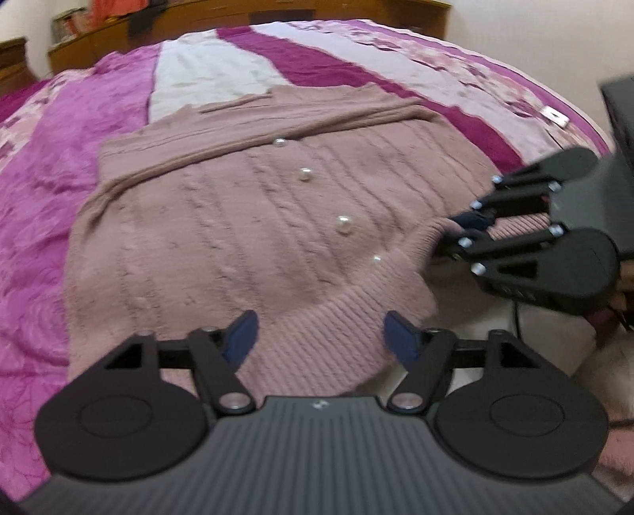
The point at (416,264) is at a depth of 17.4 cm.
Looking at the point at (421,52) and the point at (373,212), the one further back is the point at (421,52).
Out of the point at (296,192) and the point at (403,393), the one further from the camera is the point at (296,192).
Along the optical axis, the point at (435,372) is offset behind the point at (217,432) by 2.2 cm.
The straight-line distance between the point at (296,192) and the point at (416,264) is 12.2 cm.
